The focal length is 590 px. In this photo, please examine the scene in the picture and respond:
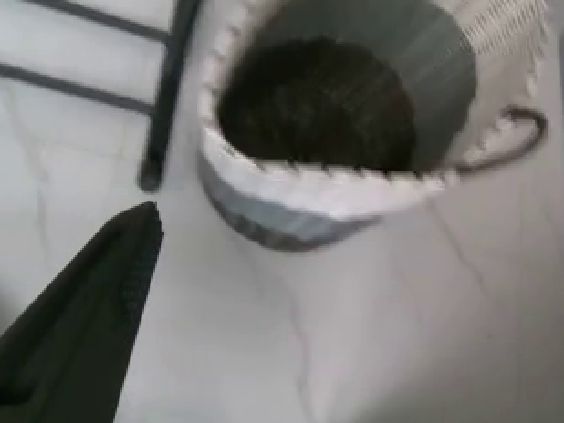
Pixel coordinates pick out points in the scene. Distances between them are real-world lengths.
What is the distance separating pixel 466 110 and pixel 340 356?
18.41 inches

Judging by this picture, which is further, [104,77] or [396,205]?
[104,77]

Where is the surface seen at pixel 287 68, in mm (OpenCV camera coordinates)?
(12, -244, 1022)

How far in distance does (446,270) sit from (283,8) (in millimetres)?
597

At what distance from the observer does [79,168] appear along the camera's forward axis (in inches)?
38.21

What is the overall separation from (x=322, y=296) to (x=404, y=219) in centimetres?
23.2

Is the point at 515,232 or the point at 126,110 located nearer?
the point at 126,110

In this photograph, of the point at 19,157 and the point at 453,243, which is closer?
the point at 19,157

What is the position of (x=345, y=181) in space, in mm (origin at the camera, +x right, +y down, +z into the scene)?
(67, -31, 607)

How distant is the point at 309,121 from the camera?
109.3 cm

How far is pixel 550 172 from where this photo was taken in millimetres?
1287

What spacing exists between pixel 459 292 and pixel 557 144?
456mm

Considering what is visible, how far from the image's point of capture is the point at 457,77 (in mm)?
925

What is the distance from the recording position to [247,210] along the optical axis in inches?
32.32

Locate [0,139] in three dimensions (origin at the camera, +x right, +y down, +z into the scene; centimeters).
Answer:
(-42.8, -10.9, 94.8)

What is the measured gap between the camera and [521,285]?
117.0 cm

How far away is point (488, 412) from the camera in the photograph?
108.0cm

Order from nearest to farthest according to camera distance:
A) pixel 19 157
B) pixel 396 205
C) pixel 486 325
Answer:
pixel 396 205, pixel 19 157, pixel 486 325

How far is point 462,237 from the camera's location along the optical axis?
1.156 metres

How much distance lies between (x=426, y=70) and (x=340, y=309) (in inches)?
17.26

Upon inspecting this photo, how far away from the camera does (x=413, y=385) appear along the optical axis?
1.047m

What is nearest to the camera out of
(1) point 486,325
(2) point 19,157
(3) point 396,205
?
(3) point 396,205

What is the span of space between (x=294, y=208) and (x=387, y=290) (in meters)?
0.413
